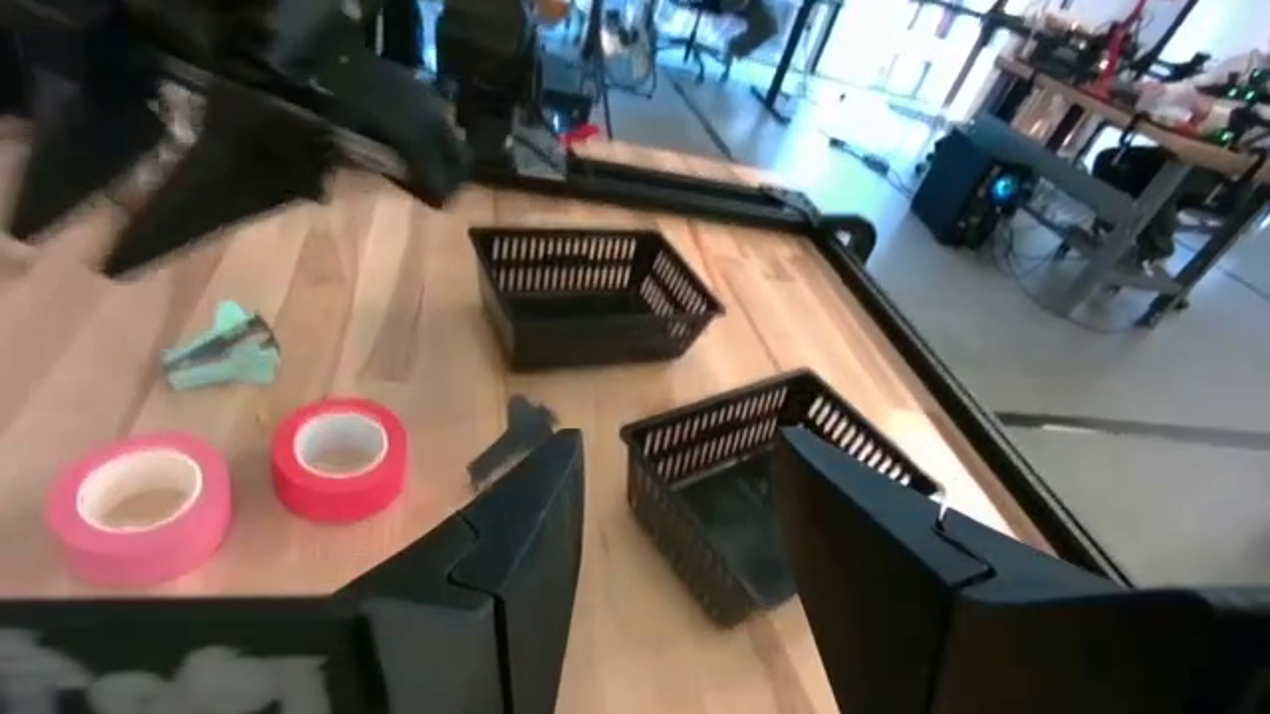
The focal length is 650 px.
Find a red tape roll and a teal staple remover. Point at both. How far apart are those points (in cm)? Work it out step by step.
Red tape roll: pixel (342, 437), depth ≈ 33.2 cm
Teal staple remover: pixel (231, 356), depth ≈ 34.2 cm
Difference in the image plane ≈ 7.7 cm
Depth difference = 34.2 - 33.2 = 1.0 cm
Straight-line distance = √(difference in the image plane² + depth difference²) = √(7.7² + 1.0²) = 7.8 cm
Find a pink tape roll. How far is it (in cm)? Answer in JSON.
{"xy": [139, 498], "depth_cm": 28.6}
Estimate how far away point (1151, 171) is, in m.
2.891
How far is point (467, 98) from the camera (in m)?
0.575
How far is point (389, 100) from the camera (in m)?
0.220
